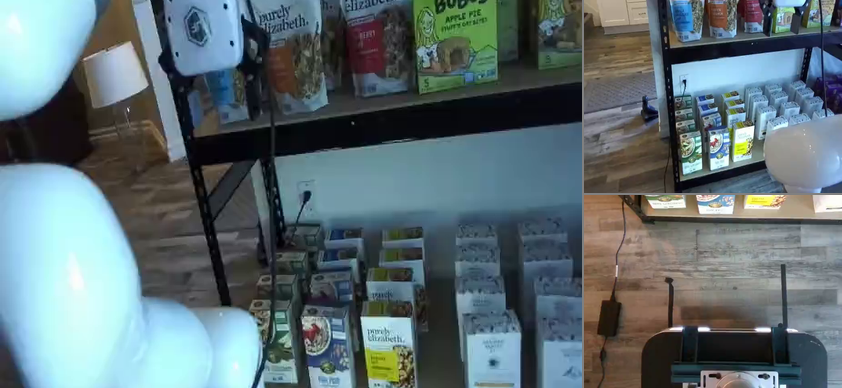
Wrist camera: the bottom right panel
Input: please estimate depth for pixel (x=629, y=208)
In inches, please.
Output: 39.5 in
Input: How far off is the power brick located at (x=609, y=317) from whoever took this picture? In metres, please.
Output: 0.985 m
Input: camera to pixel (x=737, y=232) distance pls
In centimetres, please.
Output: 99.0 cm
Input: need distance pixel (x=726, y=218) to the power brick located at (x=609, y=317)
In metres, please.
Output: 0.608 m
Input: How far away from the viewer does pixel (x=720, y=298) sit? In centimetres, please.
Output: 99.0 cm
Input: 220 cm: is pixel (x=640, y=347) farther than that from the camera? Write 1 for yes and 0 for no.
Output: 0
